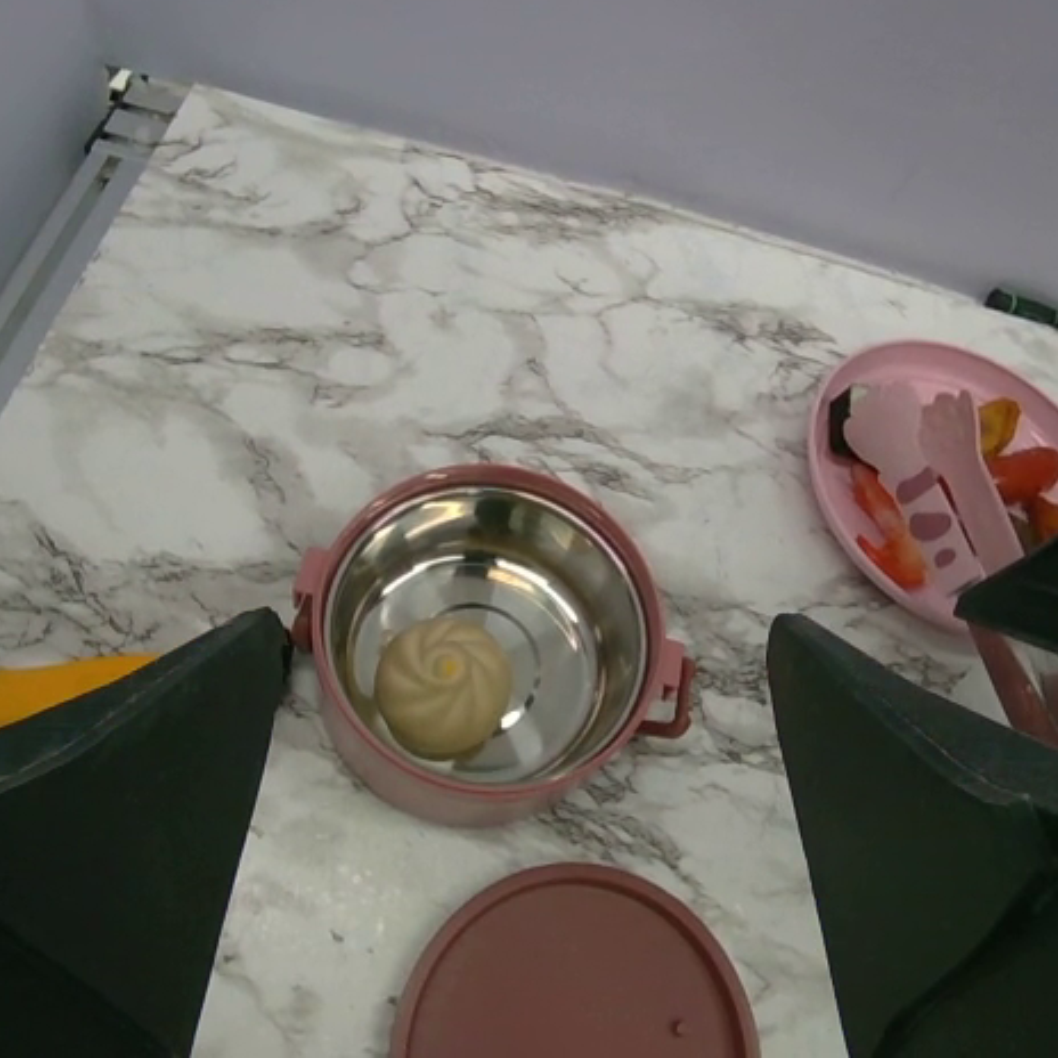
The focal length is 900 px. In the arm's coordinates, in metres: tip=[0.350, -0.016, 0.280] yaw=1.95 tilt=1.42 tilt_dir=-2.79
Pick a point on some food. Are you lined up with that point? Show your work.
Food: pixel (443, 680)
Spot straight below the gripper: (409, 889)
Gap right in the picture ≈ 0.004 m
Gap up in the picture ≈ 0.076 m
Picture right, in the arm's axes = (cos(yaw), sin(yaw)) = (cos(1.95), sin(1.95)) = (-0.370, 0.929)
Picture up, in the arm's axes = (-sin(yaw), cos(yaw)) = (-0.929, -0.370)
Move = gap right * picture right + gap up * picture up = 0.004 * (-0.370, 0.929) + 0.076 * (-0.929, -0.370) = (-0.072, -0.024) m
Target = tip + move = (0.350, -0.016) + (-0.072, -0.024) = (0.278, -0.040) m
Length of the move = sqrt((-0.072)^2 + (-0.024)^2) = 0.076 m
Lined up (within 0.02 m)? 0.076 >= 0.02, so no
